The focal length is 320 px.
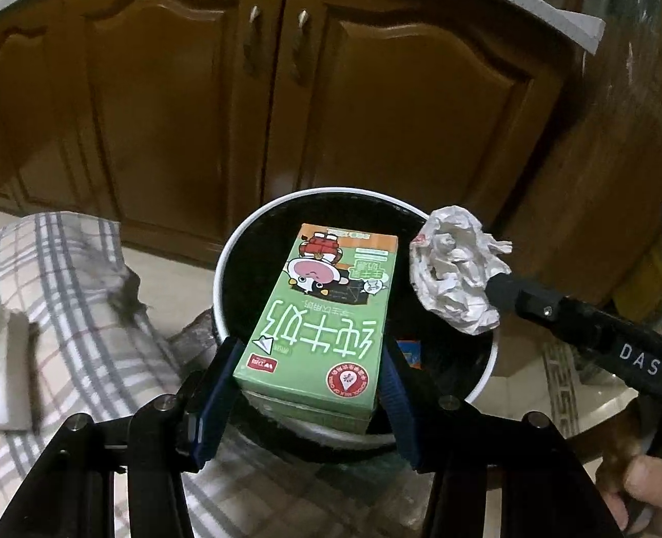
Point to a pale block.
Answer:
(0, 366)

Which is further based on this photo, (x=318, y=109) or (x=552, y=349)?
(x=552, y=349)

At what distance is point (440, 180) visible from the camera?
527 millimetres

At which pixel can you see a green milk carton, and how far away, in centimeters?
(322, 314), 11.2 centimeters

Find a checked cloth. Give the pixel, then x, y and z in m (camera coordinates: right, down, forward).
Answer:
(64, 295), at (-0.188, 0.020, 0.167)

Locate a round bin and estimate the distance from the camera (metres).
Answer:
[485, 371], 0.183 metres

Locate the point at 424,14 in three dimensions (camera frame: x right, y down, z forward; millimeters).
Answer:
(140, -352, 324)

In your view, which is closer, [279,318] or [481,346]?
[279,318]

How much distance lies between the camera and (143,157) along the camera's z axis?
54.6 centimetres

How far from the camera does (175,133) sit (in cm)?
50.4

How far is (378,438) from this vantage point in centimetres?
14.8

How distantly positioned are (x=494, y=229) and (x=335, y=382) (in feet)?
2.236

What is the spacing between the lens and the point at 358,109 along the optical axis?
17.81 inches

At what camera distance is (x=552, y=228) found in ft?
1.637

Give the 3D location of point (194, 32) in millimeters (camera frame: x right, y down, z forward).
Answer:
(-205, -371, 359)

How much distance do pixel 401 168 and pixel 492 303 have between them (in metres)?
0.419

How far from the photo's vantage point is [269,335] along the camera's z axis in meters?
0.107

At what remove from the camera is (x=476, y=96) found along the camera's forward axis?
404 millimetres

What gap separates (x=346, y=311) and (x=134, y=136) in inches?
24.57

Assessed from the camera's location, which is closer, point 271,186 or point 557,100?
point 557,100

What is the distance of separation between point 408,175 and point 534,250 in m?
0.307
